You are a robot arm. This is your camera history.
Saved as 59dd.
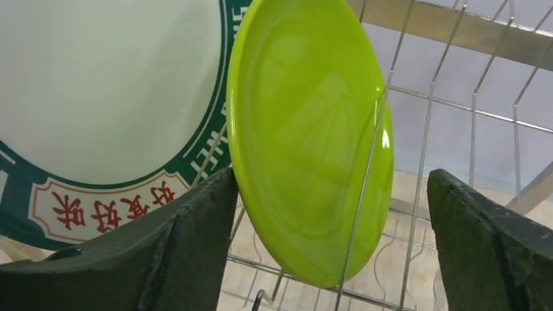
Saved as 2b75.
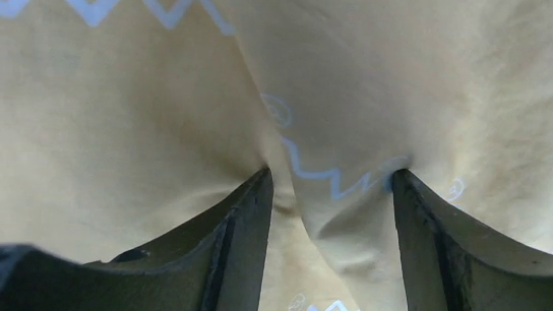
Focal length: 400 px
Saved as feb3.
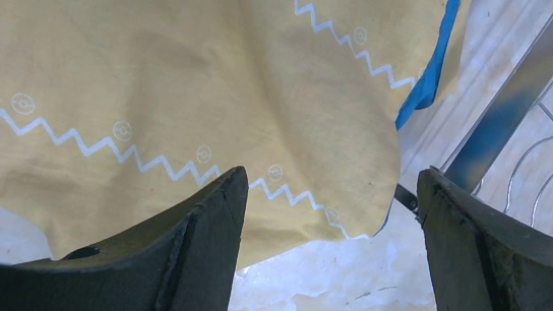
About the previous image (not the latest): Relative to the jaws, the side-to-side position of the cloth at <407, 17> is 22mm to the right.
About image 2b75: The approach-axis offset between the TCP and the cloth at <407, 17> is 22mm.
